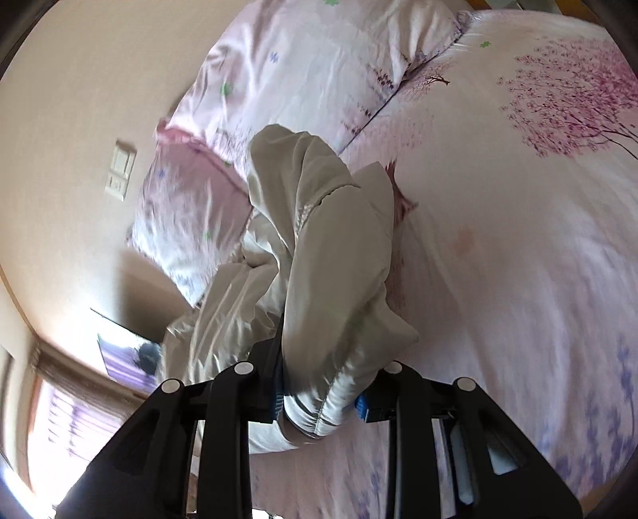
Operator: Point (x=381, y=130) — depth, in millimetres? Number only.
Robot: 317
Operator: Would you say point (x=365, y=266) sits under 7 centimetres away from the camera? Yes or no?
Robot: no
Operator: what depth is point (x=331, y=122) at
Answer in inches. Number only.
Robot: 14.1
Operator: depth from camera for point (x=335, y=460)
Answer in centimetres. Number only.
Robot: 15.0
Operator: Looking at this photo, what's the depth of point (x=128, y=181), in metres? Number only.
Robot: 0.545
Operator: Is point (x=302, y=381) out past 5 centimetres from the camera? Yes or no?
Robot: yes
